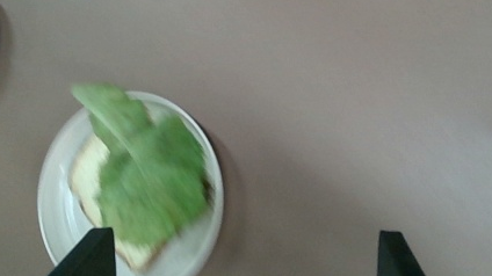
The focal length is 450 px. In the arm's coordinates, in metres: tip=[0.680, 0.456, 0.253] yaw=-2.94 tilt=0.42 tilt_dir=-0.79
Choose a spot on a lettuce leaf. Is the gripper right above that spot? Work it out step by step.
Lettuce leaf: pixel (152, 195)
Spot straight below the gripper: (335, 206)
Gap right in the picture ≈ -0.154 m
Gap up in the picture ≈ 0.013 m
Picture right, in the arm's axes = (cos(yaw), sin(yaw)) = (cos(-2.94), sin(-2.94)) = (-0.980, -0.200)
Picture up, in the arm's axes = (-sin(yaw), cos(yaw)) = (0.200, -0.980)
Move = gap right × picture right + gap up × picture up = -0.154 × (-0.980, -0.200) + 0.013 × (0.200, -0.980) = (0.154, 0.018) m
New position = tip + move = (0.680, 0.456) + (0.154, 0.018) = (0.834, 0.474) m
Length of the move = √(0.154² + 0.018²) = 0.155 m
Lined up (within 0.02 m)? 0.155 ≥ 0.02, so no
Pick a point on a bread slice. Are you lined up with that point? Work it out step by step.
Bread slice: pixel (93, 154)
Spot straight below the gripper: (335, 206)
Gap right in the picture ≈ -0.241 m
Gap up in the picture ≈ 0.053 m
Picture right, in the arm's axes = (cos(yaw), sin(yaw)) = (cos(-2.94), sin(-2.94)) = (-0.980, -0.200)
Picture up, in the arm's axes = (-sin(yaw), cos(yaw)) = (0.200, -0.980)
Move = gap right × picture right + gap up × picture up = -0.241 × (-0.980, -0.200) + 0.053 × (0.200, -0.980) = (0.247, -0.004) m
New position = tip + move = (0.680, 0.456) + (0.247, -0.004) = (0.927, 0.452) m
Length of the move = √(0.247² + (-0.004)²) = 0.247 m
Lined up (within 0.02 m)? 0.247 ≥ 0.02, so no
